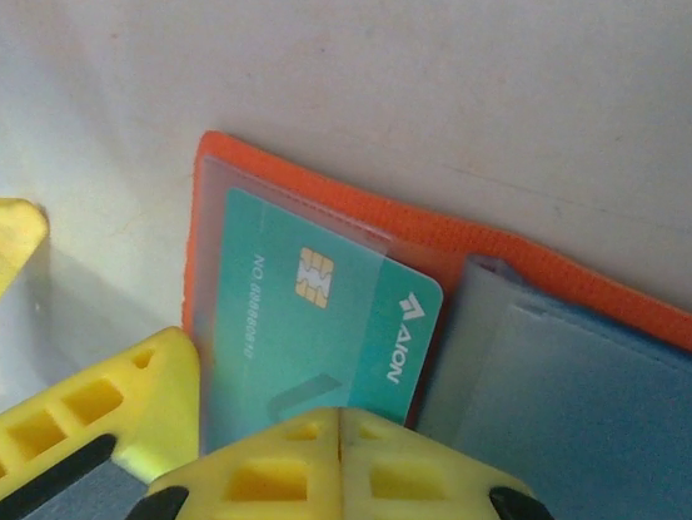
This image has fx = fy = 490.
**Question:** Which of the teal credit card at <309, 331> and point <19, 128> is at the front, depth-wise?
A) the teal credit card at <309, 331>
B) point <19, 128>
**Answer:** A)

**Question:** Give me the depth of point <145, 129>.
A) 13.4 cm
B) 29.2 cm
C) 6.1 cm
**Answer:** A)

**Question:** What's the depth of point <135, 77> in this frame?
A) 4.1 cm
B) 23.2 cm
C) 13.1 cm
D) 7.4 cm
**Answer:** C)

